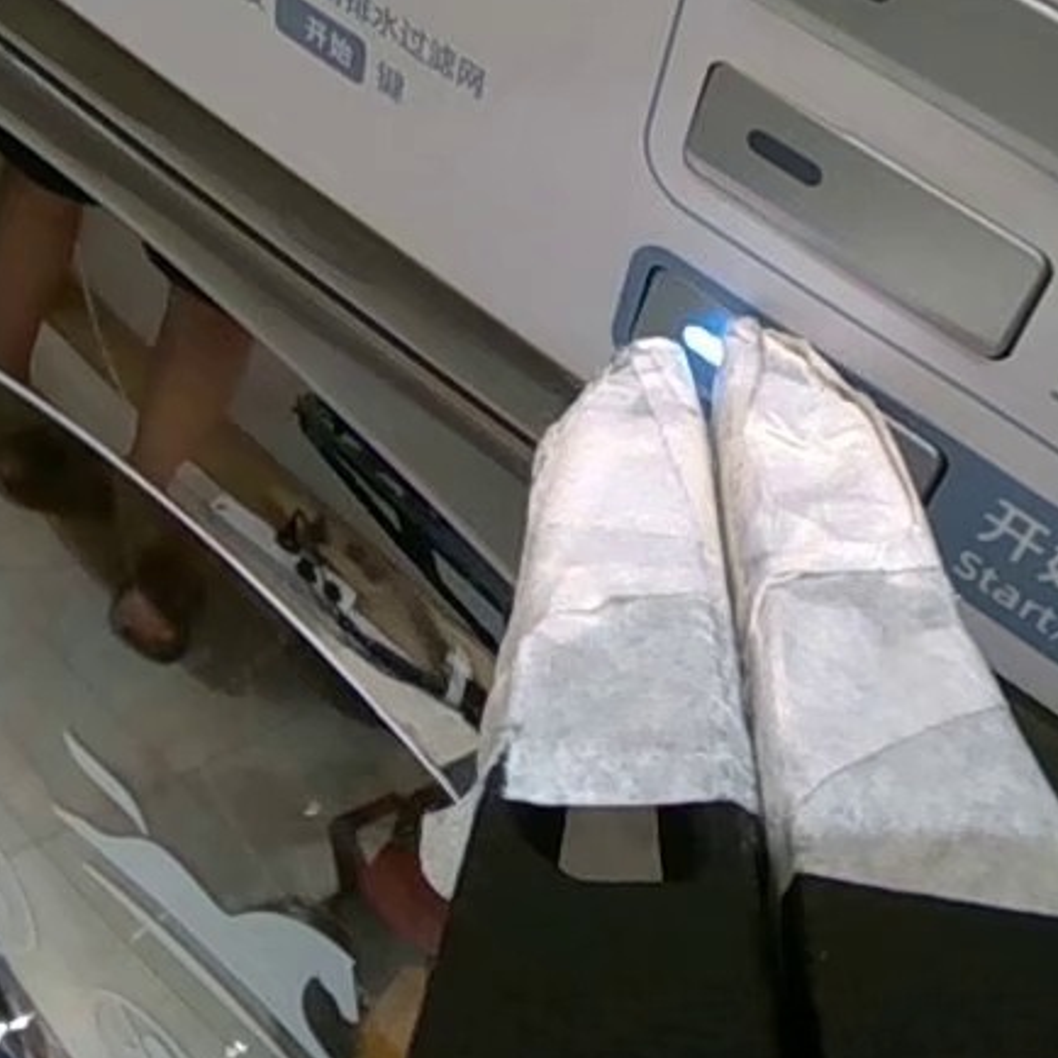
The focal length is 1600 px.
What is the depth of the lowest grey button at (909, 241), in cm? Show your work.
Actual span ≈ 3.0 cm
Edge pixels: (695, 113), (1027, 312)
Span in pixels = √((1027 - 695)² + (312 - 113)²) = 387 px
Depth = focal length · actual span / span in pixels = 1600 · 3.0 / 387 = 12.4 cm
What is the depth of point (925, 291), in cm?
12.1
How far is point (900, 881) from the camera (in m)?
0.081
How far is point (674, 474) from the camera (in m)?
0.114
